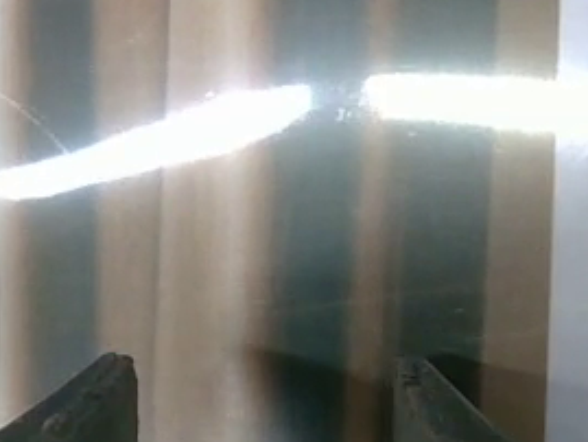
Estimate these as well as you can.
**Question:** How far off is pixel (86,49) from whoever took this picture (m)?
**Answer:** Approx. 0.179 m.

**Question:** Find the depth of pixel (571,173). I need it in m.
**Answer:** Approx. 0.142 m.

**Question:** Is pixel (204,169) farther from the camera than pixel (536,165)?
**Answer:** Yes.

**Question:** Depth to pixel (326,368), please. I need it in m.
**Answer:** Approx. 0.162 m.

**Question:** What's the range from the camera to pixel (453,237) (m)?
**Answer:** Approx. 0.151 m.

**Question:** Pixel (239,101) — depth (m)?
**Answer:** Approx. 0.167 m.

